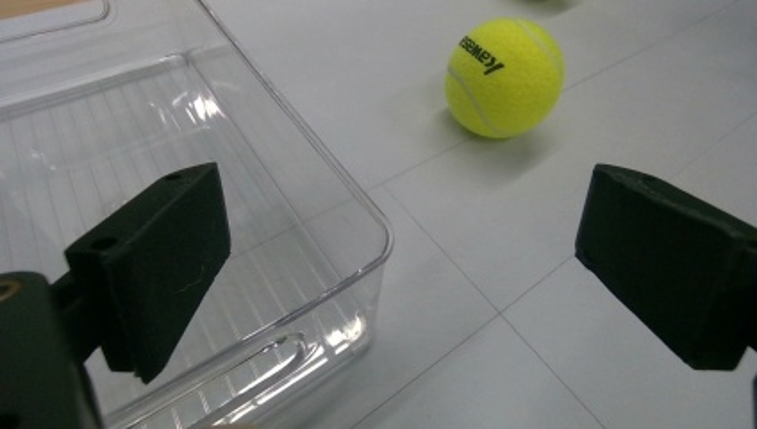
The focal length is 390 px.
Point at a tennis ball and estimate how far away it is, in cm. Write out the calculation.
Pixel: (506, 68)
Edges: (447, 77), (563, 77)
Size in pixels = 563 − 447 = 116 px
True size ≈ 6.2 cm
Distance from the camera = focal length × true size / size in pixels = 390 × 6.2 / 116 = 20.8 cm
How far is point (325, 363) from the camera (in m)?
0.156
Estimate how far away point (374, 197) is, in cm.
21.1
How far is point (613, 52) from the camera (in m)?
0.316
